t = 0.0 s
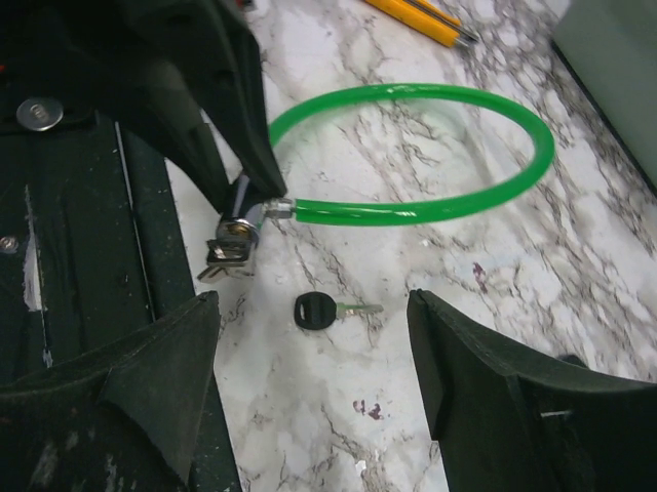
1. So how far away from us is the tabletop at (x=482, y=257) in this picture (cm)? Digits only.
32.1
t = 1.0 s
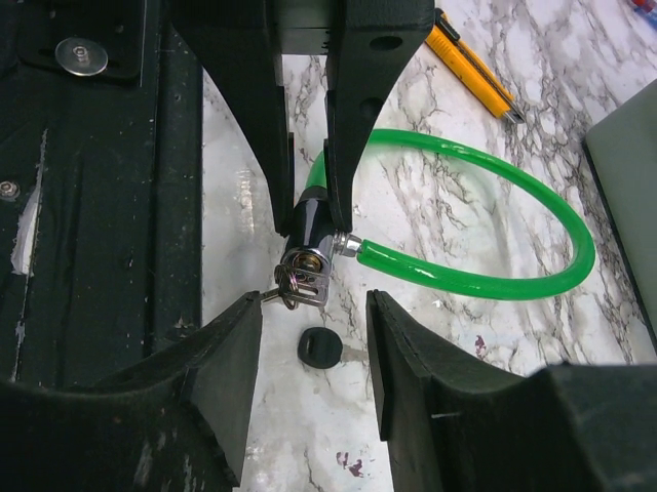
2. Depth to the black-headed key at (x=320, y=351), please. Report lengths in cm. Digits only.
26.1
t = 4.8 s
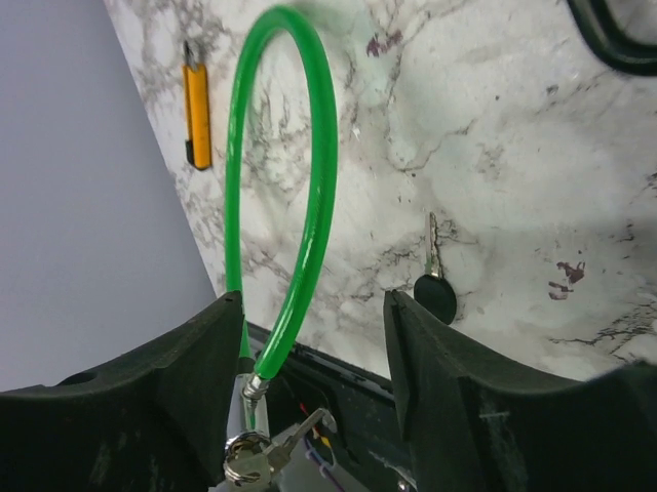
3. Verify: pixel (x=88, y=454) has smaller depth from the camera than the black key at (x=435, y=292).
Yes
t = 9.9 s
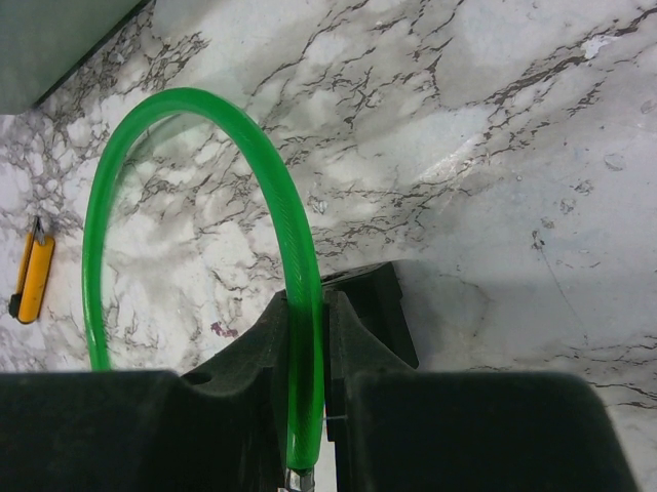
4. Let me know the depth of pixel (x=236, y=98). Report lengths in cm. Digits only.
21.9
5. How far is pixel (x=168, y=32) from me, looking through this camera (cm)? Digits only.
24.3
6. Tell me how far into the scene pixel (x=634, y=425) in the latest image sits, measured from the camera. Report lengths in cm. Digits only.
13.7
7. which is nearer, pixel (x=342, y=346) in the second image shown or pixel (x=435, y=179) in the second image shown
pixel (x=342, y=346) in the second image shown
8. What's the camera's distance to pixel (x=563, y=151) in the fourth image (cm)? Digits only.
13.7
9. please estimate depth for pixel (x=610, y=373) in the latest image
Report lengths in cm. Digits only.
13.8
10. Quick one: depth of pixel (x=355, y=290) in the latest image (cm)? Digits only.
16.0
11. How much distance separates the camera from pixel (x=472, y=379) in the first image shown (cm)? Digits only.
8.7
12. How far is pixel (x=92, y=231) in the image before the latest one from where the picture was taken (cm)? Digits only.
62.7
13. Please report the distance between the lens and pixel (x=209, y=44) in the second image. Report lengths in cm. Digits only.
9.7
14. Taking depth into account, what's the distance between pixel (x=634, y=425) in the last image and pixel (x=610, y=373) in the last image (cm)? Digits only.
1.9
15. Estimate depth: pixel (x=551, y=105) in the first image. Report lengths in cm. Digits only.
39.5
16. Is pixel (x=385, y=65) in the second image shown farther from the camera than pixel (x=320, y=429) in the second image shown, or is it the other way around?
pixel (x=320, y=429) in the second image shown
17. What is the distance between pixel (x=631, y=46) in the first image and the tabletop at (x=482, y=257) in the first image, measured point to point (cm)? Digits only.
23.2
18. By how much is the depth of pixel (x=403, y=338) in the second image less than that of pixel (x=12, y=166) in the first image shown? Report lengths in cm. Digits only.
18.4
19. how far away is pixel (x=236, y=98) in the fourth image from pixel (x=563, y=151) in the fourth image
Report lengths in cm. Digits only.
16.2
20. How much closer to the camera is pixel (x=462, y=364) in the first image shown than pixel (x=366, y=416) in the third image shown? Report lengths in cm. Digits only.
26.2
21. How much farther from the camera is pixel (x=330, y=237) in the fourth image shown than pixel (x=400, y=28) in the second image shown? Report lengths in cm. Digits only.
10.4
